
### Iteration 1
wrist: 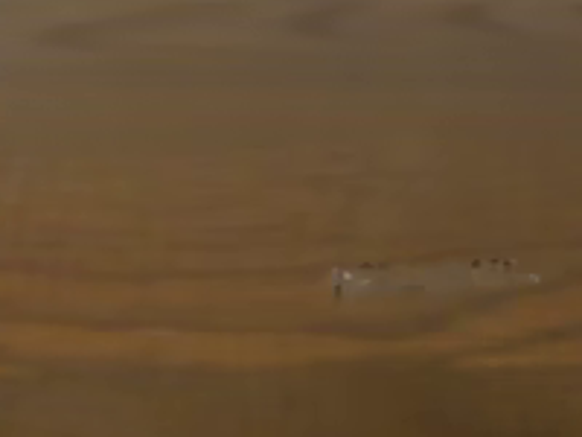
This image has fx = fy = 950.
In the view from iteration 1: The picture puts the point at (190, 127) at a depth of 451 millimetres.

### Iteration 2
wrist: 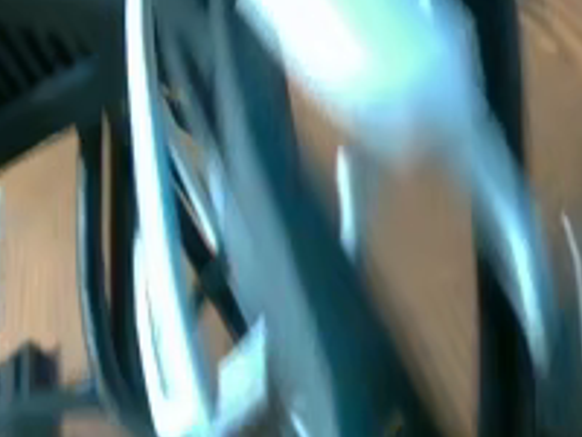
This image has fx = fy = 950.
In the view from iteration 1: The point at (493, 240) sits 381 millimetres from the camera.
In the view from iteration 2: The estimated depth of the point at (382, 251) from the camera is 531 millimetres.

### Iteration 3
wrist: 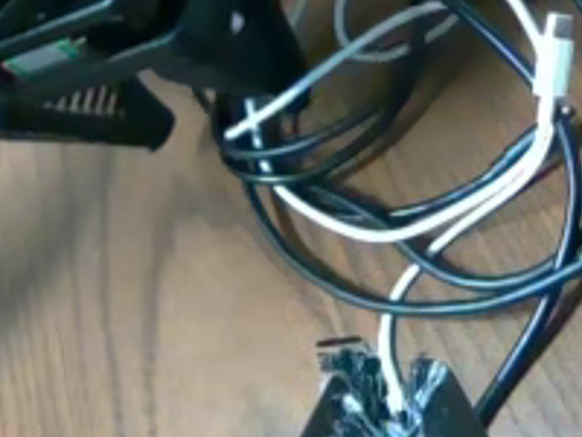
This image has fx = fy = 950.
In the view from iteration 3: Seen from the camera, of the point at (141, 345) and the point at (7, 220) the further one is the point at (7, 220).
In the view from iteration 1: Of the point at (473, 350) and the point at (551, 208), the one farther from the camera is the point at (551, 208).

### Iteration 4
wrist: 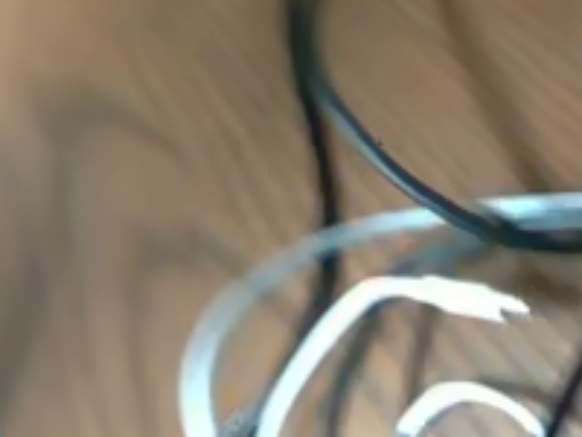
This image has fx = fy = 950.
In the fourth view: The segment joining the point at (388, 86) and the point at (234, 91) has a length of 68 millimetres.
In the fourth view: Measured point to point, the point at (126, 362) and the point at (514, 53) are 163 millimetres apart.
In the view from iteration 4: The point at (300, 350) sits 271 millimetres from the camera.
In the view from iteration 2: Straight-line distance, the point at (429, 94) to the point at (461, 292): 415 millimetres.
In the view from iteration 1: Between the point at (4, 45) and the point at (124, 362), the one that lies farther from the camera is the point at (4, 45).
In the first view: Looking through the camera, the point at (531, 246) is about 377 millimetres away.
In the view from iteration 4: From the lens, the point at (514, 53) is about 247 millimetres away.
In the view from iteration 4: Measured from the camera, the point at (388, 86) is 275 millimetres away.
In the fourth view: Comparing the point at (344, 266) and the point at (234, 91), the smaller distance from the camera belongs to the point at (344, 266).
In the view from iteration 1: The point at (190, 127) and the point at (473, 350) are 185 millimetres apart.
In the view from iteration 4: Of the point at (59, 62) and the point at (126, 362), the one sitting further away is the point at (59, 62).
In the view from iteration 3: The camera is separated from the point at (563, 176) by 285 millimetres.
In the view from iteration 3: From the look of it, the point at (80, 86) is 273 millimetres from the camera.
